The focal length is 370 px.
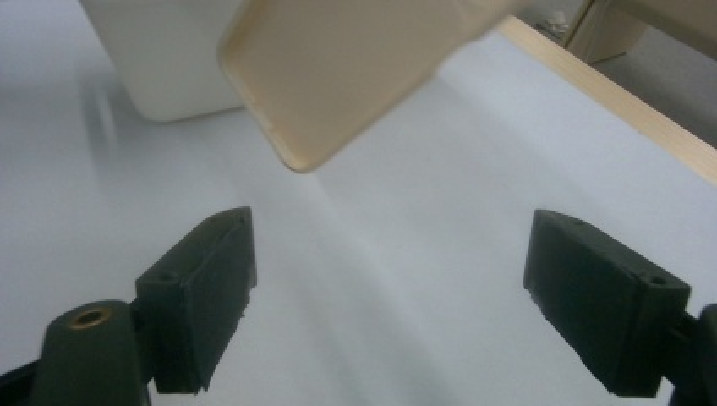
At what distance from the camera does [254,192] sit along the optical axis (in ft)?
0.812

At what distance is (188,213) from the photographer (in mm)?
231

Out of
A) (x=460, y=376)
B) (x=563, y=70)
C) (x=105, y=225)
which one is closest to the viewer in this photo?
(x=460, y=376)

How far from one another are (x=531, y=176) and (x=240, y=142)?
0.732ft

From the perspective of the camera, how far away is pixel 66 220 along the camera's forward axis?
219mm

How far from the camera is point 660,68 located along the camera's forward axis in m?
1.857

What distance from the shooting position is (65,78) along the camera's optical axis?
0.961ft

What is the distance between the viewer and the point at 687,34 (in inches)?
51.60

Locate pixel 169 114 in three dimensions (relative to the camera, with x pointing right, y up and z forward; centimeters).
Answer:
(-13.7, 6.4, 26.7)

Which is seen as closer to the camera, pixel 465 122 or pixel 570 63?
pixel 465 122

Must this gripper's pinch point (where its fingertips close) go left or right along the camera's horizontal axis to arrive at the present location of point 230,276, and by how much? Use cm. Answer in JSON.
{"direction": "left", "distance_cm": 3.7}

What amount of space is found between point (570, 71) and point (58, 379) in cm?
51.3

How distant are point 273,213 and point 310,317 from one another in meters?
0.073

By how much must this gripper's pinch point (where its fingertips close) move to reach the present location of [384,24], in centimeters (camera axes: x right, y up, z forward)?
(0.2, 8.1, 4.1)

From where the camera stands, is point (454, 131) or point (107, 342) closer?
point (107, 342)

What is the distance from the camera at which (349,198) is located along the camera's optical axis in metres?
0.252

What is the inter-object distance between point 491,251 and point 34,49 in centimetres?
40.2

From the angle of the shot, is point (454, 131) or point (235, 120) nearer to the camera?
point (235, 120)

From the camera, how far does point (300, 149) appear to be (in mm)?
182

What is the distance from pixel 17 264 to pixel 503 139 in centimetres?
33.7

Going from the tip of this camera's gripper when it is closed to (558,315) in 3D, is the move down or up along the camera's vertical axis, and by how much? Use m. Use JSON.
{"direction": "down", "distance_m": 0.020}

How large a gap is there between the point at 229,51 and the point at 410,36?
0.318 ft

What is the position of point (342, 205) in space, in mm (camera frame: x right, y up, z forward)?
(-11, -2, 248)

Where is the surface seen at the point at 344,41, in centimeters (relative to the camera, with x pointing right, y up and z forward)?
(-0.6, 7.2, 16.3)

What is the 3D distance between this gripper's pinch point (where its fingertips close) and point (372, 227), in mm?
128

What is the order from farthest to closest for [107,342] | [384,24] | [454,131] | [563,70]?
[563,70] > [454,131] > [384,24] > [107,342]

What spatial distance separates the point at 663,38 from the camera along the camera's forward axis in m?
2.058
